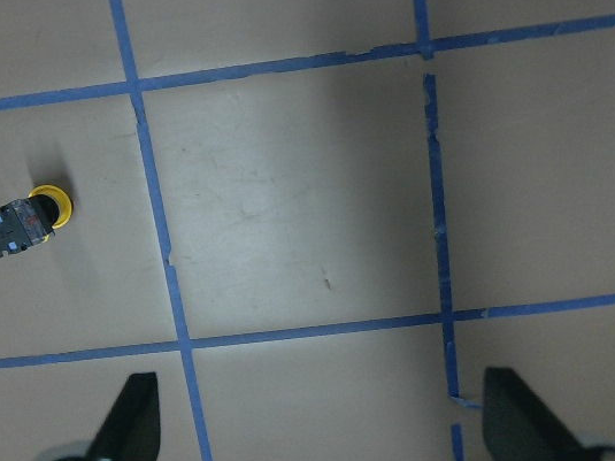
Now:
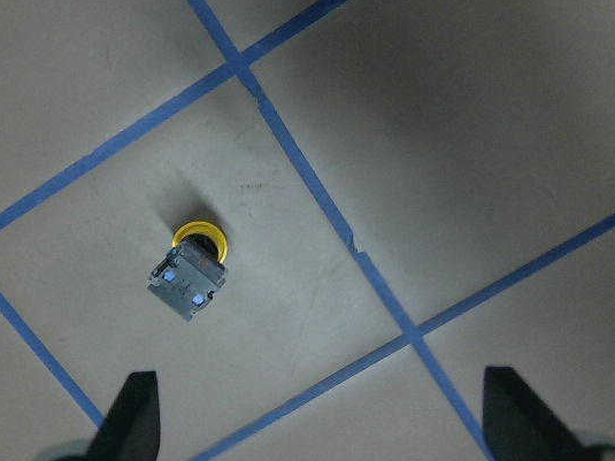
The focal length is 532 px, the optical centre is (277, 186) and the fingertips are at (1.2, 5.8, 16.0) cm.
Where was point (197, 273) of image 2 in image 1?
[19, 227]
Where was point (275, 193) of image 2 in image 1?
[123, 192]
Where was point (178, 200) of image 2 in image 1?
[48, 164]
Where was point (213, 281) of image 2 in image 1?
[29, 237]
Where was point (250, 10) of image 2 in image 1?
[159, 54]
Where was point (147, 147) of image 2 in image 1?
[40, 115]
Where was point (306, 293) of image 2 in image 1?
[117, 277]
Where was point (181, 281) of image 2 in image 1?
[5, 227]
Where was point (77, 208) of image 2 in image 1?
out of view
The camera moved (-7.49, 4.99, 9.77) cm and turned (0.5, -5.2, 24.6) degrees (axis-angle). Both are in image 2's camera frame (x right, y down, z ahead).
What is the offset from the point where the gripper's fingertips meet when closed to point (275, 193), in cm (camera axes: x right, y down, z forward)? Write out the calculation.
Same point in image 1: (123, 192)
Lens distortion: small
With the camera's turn undone = (123, 192) rotated by (-0.5, 5.2, -24.6) degrees = (190, 249)
Shift in x = 190 - 275 = -85 px
Pixels from centre = 190 - 277 = -87 px
Depth = (focal length * move right - pixels from centre * move ahead) / shift = (532 * (-7.49) - (-87) * 9.77) / (-85) = (-3984.68 - (-849.99)) / (-85) = -3134.69 / (-85) = 36.9 cm
Right of the camera = (x - centre x) * depth / focal length = (275 - 277) * 36.9 / 532 = -0.1 cm
Down from the camera = (y - centre y) * depth / focal length = (193 - 186) * 36.9 / 532 = 0.5 cm
From the fingertips = (right, down, depth) - fingertips = (-0.1, 0.5, 36.9) - (1.2, 5.8, 16.0) = (-1.3, -5.3, 20.9) cm
Between the fingers? no
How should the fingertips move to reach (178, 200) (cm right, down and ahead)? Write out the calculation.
Same point in image 1: (48, 164)
Lens distortion: small
With the camera's turn undone = (48, 164) rotated by (-0.5, 5.2, -24.6) degrees = (114, 253)
Shift in x = 114 - 178 = -64 px
Pixels from centre = 114 - 277 = -163 px
Depth = (focal length * move right - pixels from centre * move ahead) / shift = (532 * (-7.49) - (-163) * 9.77) / (-64) = (-3984.68 - (-1592.51)) / (-64) = -2392.17 / (-64) = 37.4 cm
Right of the camera = (x - centre x) * depth / focal length = (178 - 277) * 37.4 / 532 = -7.0 cm
Down from the camera = (y - centre y) * depth / focal length = (200 - 186) * 37.4 / 532 = 1.0 cm
From the fingertips = (right, down, depth) - fingertips = (-7.0, 1.0, 37.4) - (1.2, 5.8, 16.0) = (-8.2, -4.8, 21.4) cm
Between the fingers? no
